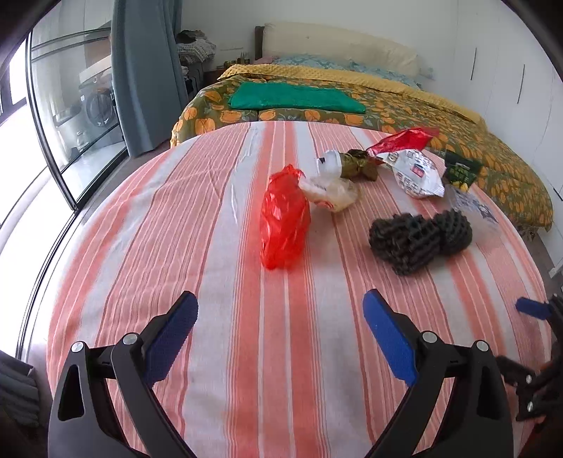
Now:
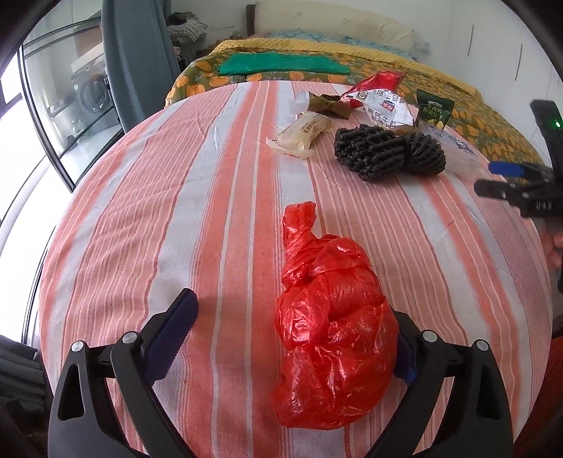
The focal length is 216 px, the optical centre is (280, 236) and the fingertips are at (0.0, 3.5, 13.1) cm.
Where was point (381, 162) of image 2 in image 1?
[420, 260]
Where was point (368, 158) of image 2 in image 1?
[408, 258]
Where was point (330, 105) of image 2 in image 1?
[361, 168]
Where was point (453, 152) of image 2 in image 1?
[477, 222]
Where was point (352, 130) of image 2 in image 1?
[393, 222]
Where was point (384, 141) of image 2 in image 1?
[424, 236]
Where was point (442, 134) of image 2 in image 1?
[468, 201]
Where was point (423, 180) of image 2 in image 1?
[449, 260]
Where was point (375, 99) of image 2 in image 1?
[406, 163]
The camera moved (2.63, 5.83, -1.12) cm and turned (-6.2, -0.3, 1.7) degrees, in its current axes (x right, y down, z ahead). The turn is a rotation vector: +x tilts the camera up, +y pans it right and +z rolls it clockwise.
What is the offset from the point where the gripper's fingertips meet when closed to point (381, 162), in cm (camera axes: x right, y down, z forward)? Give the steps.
Match in image 1: (420, 260)
Lens distortion: too large to triangulate
Depth ≈ 15.1 cm
Right of the camera ≈ 8.0 cm
Down from the camera ≈ -5.9 cm
Offset = (right, down, depth) - fingertips = (8.0, -5.9, 15.1) - (0.0, 3.5, 13.1) = (8.0, -9.4, 2.0) cm
Between the fingers? no
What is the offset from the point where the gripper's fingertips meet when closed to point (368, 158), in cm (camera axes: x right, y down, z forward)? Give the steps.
Match in image 1: (408, 258)
Lens distortion: too large to triangulate
Depth ≈ 15.1 cm
Right of the camera ≈ 6.9 cm
Down from the camera ≈ -6.1 cm
Offset = (right, down, depth) - fingertips = (6.9, -6.1, 15.1) - (0.0, 3.5, 13.1) = (6.9, -9.6, 2.0) cm
Between the fingers? no
